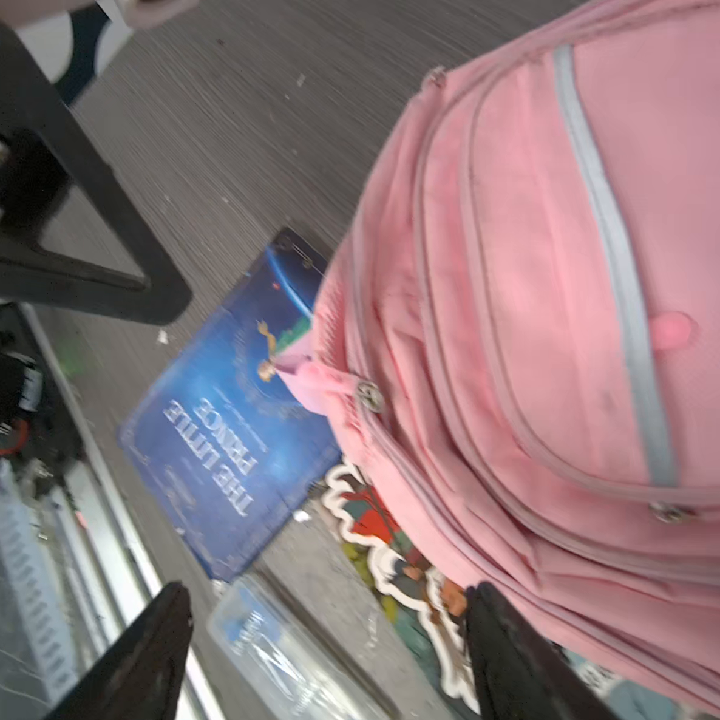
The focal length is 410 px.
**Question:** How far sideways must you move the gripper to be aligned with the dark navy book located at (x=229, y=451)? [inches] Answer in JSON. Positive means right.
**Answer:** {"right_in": -3.5}

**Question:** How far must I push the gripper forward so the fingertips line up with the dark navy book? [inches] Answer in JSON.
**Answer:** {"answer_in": 7.1}

